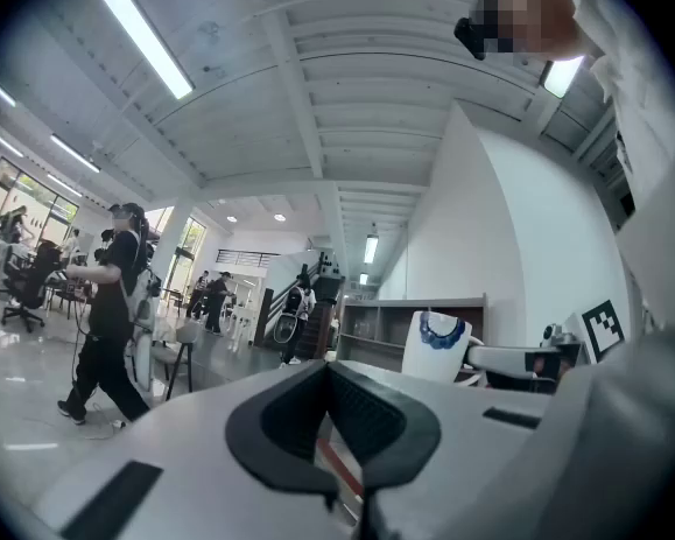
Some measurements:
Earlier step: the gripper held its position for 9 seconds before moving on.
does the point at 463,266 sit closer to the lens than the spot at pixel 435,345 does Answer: No
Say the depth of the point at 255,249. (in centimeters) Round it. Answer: 520 cm
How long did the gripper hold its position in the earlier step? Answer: 9 seconds
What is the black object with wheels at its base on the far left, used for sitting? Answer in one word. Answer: Chair
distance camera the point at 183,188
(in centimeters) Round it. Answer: 233 cm
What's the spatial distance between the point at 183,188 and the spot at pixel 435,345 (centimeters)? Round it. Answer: 387 cm
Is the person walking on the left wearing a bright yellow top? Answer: No, the person's top is black.
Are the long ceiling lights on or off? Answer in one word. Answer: On
